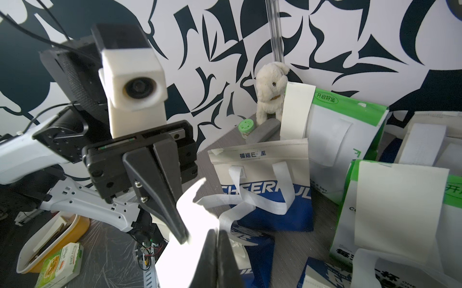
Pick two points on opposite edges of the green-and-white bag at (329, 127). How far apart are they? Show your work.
Real size: about 22.7 cm
Opposite edges: (312, 187), (339, 94)
Size in pixels = sqrt((339 - 312)^2 + (187 - 94)^2) = 97 px
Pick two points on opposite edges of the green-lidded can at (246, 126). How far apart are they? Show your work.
Real size: about 7.2 cm
Opposite edges: (240, 133), (252, 120)
Size in pixels = sqrt((252 - 240)^2 + (133 - 120)^2) = 18 px
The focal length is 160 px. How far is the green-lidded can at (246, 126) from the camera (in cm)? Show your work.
Depth = focal length * real size / size in pixels = 160 * 7.2 / 18 = 64.0 cm
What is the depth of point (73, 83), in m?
0.167
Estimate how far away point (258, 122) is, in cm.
68.7
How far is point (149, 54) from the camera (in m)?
0.107
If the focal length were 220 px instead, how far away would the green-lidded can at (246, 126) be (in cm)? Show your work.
Depth = focal length * real size / size in pixels = 220 * 7.2 / 18 = 88.0 cm
